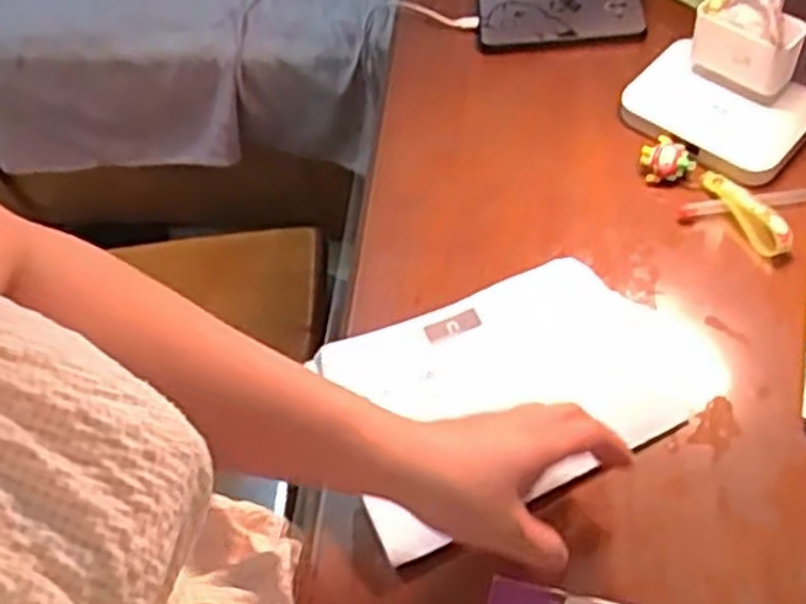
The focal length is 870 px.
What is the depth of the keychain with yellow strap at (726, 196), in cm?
64.6
